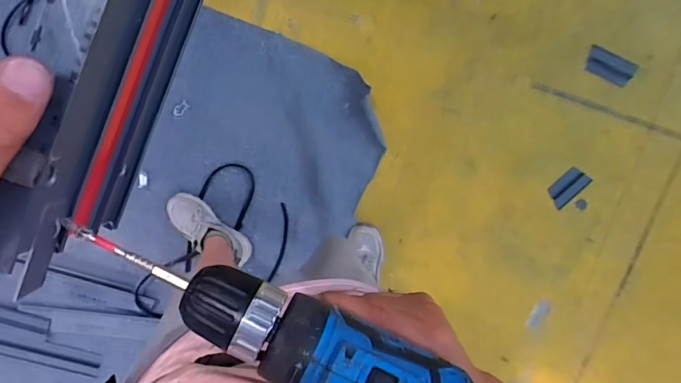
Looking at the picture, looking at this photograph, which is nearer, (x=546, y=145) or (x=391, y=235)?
(x=546, y=145)

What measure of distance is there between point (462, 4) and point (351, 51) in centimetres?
32.4

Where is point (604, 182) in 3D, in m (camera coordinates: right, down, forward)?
(0.737, -0.025, 1.236)

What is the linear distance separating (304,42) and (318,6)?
102 mm

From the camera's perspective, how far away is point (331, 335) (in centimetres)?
21.4

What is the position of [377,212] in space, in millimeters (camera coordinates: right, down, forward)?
(112, 65, 1341)

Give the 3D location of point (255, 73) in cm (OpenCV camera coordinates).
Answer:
(-23.4, -32.6, 121.8)

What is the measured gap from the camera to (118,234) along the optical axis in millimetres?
1250

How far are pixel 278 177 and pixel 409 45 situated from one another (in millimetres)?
523

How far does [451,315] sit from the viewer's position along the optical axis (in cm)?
134.8

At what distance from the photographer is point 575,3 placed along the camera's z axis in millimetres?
1171

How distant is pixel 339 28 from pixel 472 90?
40.8 centimetres

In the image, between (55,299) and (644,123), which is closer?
(644,123)

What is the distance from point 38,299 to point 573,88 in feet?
5.349

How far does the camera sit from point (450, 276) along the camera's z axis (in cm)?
130.7

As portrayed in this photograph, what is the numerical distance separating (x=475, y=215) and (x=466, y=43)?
482mm

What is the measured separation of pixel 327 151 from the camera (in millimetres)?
1248

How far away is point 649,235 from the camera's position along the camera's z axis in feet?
4.124

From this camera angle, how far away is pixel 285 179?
1.274m

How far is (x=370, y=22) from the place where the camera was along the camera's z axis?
3.977 ft
